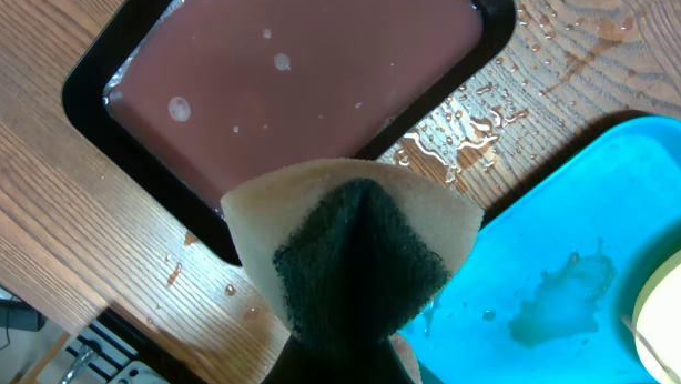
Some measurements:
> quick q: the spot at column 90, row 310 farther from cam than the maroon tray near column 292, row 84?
yep
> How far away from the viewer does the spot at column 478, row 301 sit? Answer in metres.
0.328
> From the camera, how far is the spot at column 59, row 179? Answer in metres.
0.309
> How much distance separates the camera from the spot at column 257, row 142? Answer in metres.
0.288
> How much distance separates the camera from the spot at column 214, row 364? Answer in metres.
0.367
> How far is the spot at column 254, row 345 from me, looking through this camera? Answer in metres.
0.357
